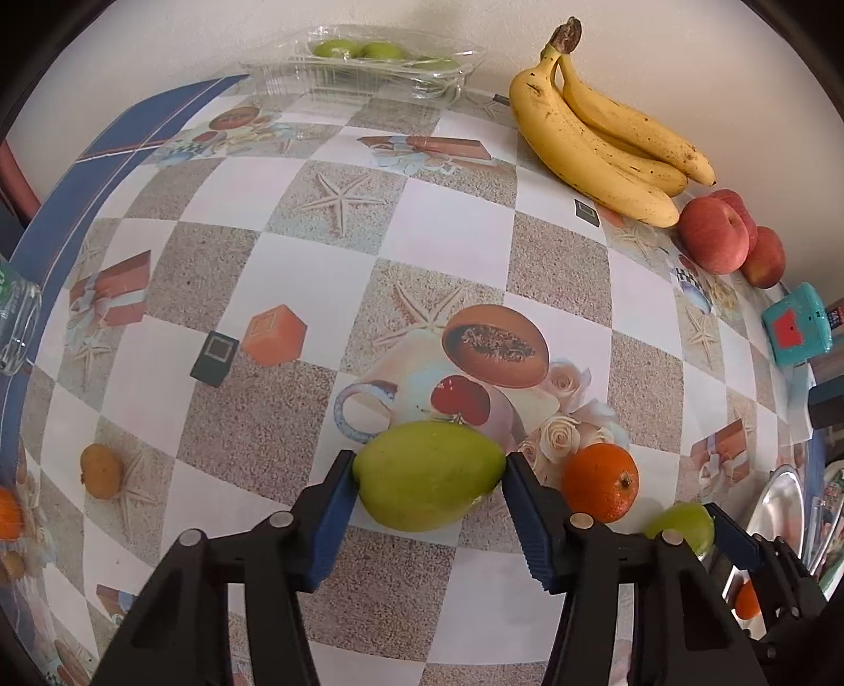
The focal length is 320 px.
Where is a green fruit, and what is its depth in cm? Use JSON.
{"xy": [429, 483], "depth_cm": 9.7}
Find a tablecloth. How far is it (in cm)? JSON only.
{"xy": [296, 243], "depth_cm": 14.9}
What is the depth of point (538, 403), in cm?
14.6
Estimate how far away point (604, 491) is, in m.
0.110
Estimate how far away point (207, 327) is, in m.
0.131
